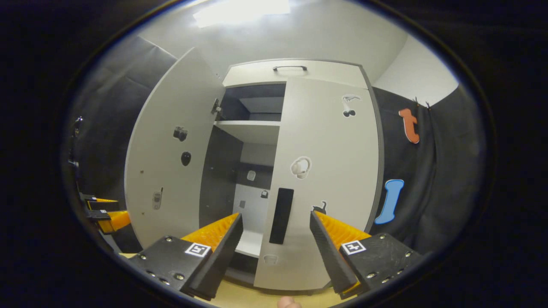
<question>Depth reading at the shelf near 250,128?</question>
<answer>0.422 metres</answer>
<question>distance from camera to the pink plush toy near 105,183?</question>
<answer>pink plush toy not found</answer>
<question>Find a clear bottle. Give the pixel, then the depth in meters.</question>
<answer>clear bottle not found</answer>
<question>The grey cabinet near 257,70 is how far from point 227,122?</question>
<answer>0.238 metres</answer>
<question>camera to point 189,161 distance pls</question>
<answer>0.296 metres</answer>
